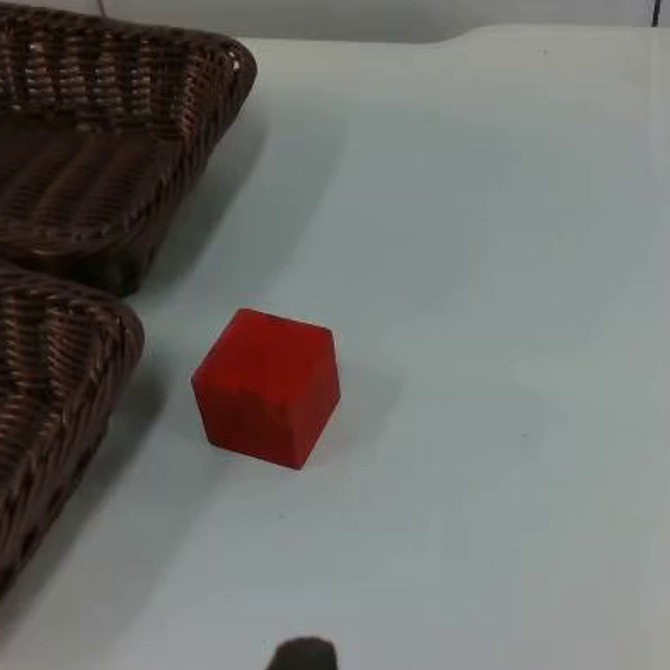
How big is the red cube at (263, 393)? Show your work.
Actual size ~ 6.7 cm
Opposite edges: (246, 454), (286, 318)
Apparent size = sqrt((286 - 246)**2 + (454 - 318)**2) = 142 px
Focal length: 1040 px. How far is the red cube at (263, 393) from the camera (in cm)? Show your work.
Depth = focal length * actual size / apparent size = 1040 * 6.7 / 142 = 49.1 cm
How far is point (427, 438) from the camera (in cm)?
49.7
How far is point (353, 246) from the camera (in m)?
0.587
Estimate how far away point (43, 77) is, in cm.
64.0
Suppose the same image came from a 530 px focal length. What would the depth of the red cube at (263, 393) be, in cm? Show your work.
Depth = focal length * actual size / apparent size = 530 * 6.7 / 142 = 25.0 cm
